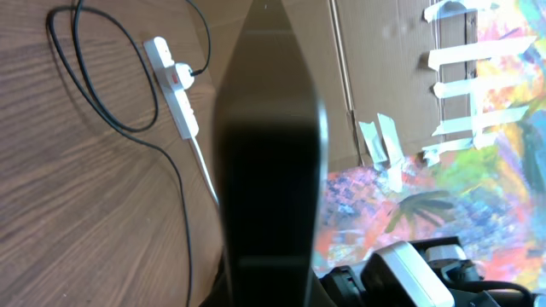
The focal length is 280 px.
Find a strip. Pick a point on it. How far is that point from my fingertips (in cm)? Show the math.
Where the fingertips would meet: at (270, 252), depth ≈ 9.5 cm
Strip: at (503, 116), depth ≈ 98.8 cm
Forward = object depth - fingertip depth = 98.8 - 9.5 = 89.3 cm
Right of the fingertips ≈ 83.0 cm
Down from the fingertips ≈ -17.0 cm
Distance = √(forward² + right² + down²) = √(89.3² + 83.0² + (-17.0)²) = 123.1 cm
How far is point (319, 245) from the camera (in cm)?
117.3
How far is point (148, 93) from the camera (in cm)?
49.6
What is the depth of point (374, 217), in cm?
114.7
